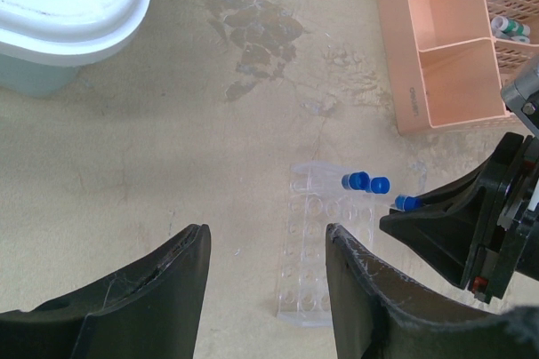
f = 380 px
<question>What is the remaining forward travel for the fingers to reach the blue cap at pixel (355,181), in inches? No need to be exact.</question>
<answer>4 inches.</answer>
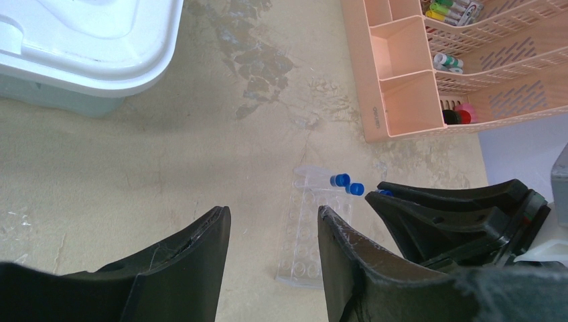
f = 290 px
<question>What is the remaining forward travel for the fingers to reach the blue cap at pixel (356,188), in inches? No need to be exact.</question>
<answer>4 inches.</answer>
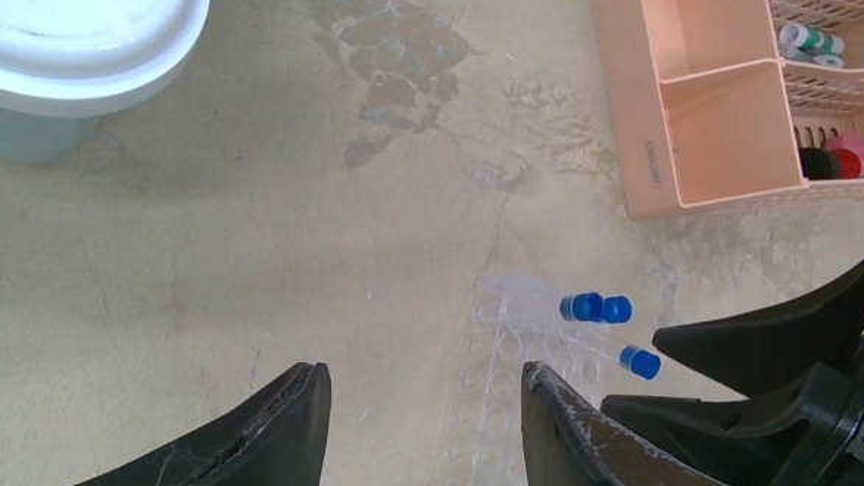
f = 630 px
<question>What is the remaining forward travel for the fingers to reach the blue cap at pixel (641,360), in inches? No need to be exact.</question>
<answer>4 inches.</answer>
